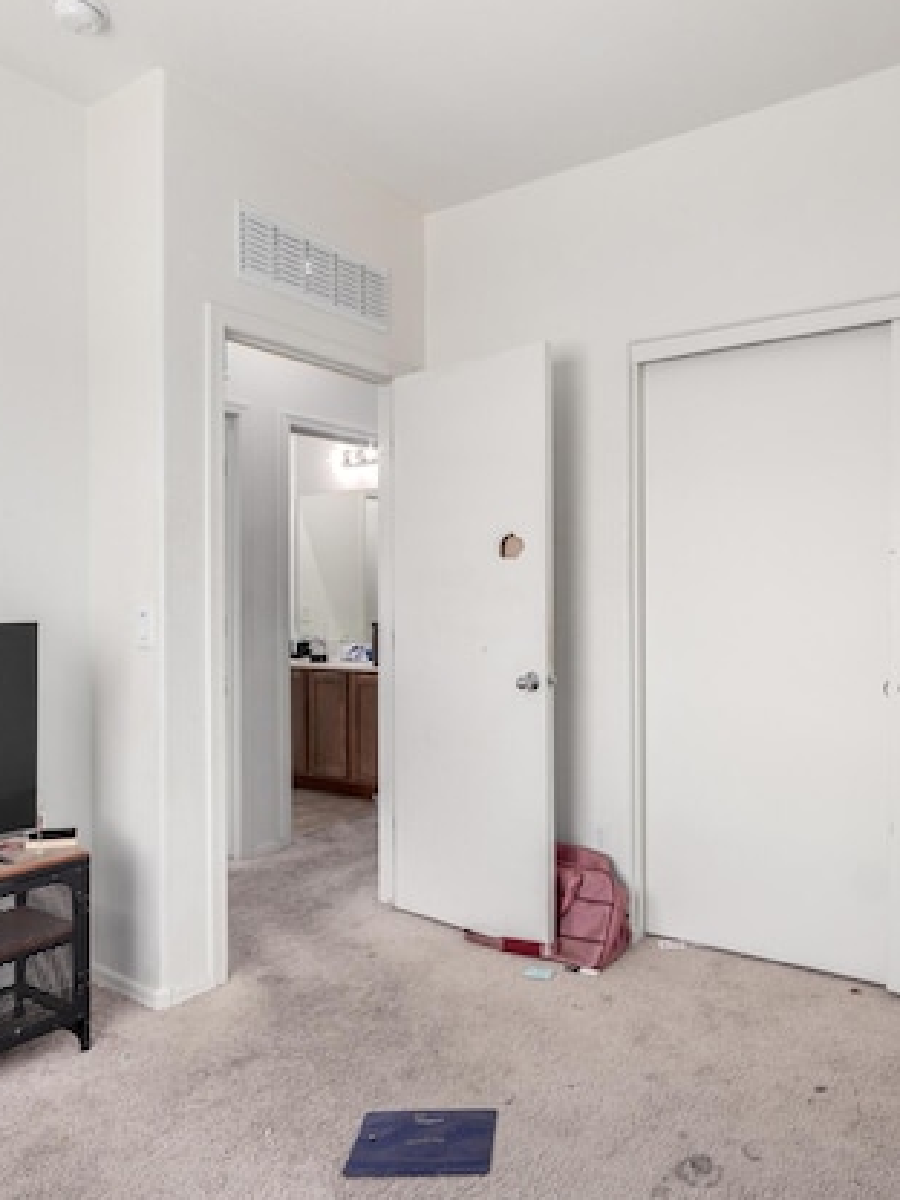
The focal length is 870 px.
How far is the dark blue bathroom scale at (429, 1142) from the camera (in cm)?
190.3
